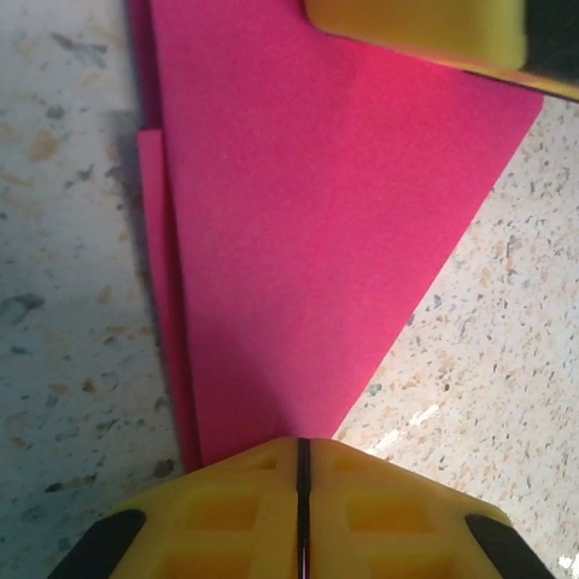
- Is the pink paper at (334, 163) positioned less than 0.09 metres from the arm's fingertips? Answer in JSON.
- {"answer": true}
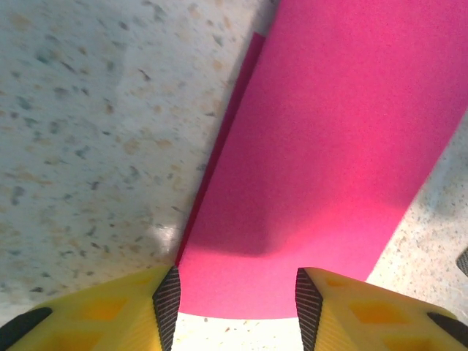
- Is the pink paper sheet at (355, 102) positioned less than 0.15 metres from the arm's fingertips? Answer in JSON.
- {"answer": true}
